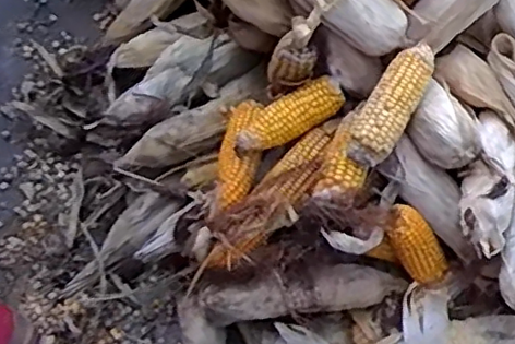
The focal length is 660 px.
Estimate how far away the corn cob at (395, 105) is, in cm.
63.1
